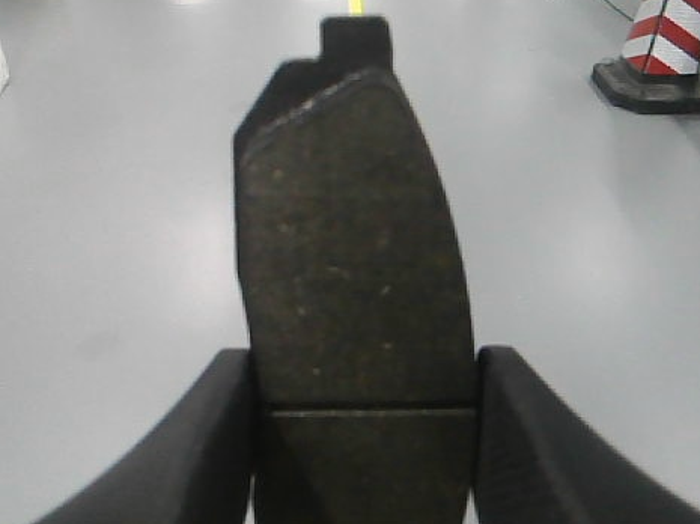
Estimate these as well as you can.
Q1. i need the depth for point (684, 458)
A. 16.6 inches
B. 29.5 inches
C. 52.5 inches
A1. C. 52.5 inches

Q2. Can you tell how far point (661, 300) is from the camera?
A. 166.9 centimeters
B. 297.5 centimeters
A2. A. 166.9 centimeters

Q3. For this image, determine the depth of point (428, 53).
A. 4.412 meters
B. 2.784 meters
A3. B. 2.784 meters

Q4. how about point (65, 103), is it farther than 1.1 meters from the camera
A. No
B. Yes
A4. B. Yes

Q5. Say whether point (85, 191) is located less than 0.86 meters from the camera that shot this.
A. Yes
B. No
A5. B. No

